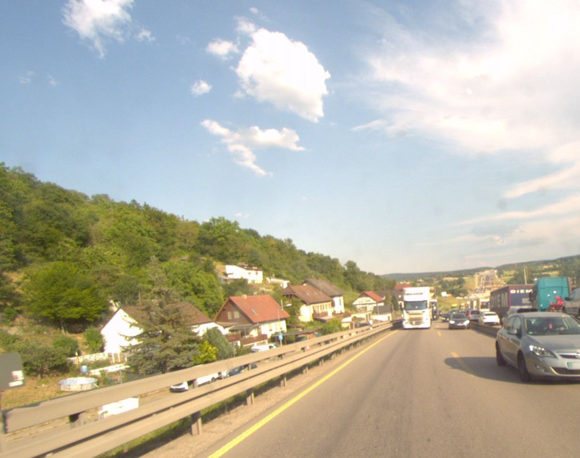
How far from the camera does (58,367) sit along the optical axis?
1948 inches

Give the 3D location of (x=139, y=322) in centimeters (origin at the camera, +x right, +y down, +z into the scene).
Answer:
(-1410, 965, 4653)

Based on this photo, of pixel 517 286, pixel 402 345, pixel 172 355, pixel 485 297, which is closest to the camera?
pixel 402 345

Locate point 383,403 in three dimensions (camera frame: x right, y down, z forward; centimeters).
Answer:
(172, 319, 719)

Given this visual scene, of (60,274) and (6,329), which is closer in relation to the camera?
(6,329)

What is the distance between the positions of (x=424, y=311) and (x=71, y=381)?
3517 cm

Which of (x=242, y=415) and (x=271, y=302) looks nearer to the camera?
(x=242, y=415)

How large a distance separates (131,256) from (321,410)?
87.2 meters

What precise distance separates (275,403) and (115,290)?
66071 mm

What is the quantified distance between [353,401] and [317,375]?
429 centimetres

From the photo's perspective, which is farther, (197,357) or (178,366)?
(178,366)

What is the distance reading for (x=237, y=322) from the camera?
7266 cm

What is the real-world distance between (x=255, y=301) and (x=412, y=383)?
68.1m

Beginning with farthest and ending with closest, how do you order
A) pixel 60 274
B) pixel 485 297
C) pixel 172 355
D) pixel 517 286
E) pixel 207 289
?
1. pixel 207 289
2. pixel 485 297
3. pixel 60 274
4. pixel 172 355
5. pixel 517 286

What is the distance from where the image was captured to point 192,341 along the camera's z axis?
4704 cm

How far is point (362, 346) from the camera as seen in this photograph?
2137 centimetres

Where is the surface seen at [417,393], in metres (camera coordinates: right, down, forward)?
(2.55, 3.27, 7.71)

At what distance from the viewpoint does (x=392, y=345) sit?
1998cm

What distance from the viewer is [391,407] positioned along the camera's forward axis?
6.78m

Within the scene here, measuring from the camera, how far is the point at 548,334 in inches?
362

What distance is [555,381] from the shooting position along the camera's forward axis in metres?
7.54

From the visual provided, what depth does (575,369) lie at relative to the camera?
7223 millimetres

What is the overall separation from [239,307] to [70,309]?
2282cm
